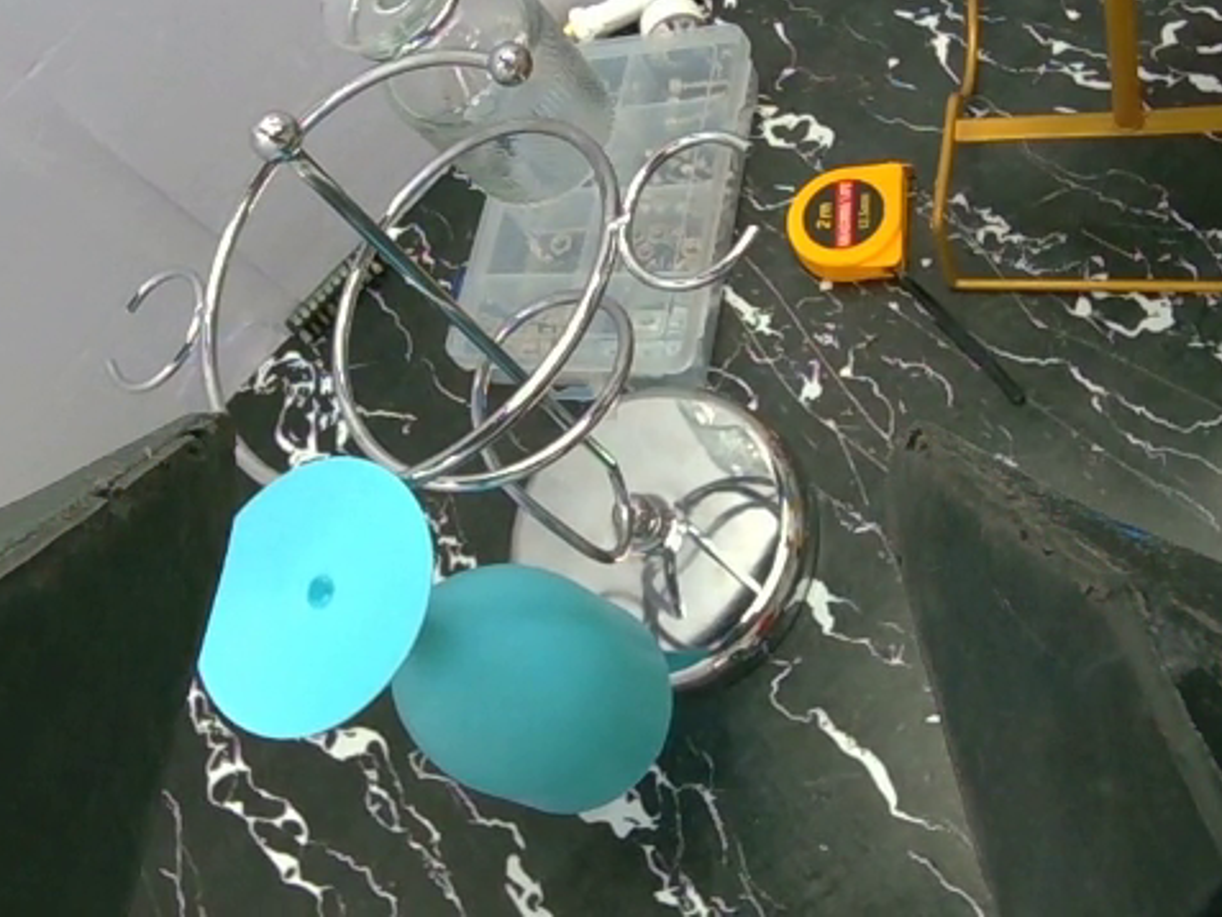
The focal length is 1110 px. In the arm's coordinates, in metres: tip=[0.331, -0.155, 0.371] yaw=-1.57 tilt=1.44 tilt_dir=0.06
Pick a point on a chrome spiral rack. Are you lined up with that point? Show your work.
Chrome spiral rack: pixel (659, 495)
Going straight down, the gripper lands at: (936, 794)
Error right in the picture ≈ -0.103 m
Error up in the picture ≈ 0.133 m
Picture right, in the arm's axes = (cos(yaw), sin(yaw)) = (cos(-1.57), sin(-1.57)) = (0.001, -1.000)
Picture up, in the arm's axes = (-sin(yaw), cos(yaw)) = (1.000, 0.001)
Move = error right * picture right + error up * picture up = -0.103 * (0.001, -1.000) + 0.133 * (1.000, 0.001) = (0.133, 0.103) m
Target = tip + move = (0.331, -0.155) + (0.133, 0.103) = (0.464, -0.052) m
Distance to move = sqrt(0.133^2 + 0.103^2) = 0.168 m
Lined up (within 0.02 m)? 0.168 >= 0.02, so no
